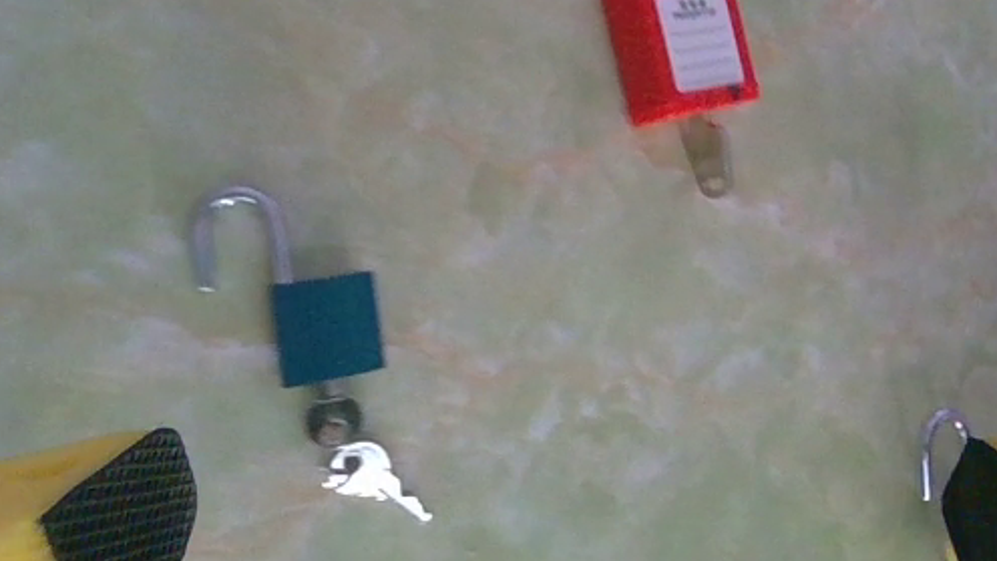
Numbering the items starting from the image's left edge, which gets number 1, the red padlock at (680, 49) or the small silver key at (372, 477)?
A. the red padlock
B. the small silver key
B. the small silver key
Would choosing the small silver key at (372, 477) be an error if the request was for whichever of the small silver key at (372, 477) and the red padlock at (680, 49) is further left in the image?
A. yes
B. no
B. no
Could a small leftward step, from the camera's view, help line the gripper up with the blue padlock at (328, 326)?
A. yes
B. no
A. yes
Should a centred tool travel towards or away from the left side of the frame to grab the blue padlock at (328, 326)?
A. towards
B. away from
A. towards
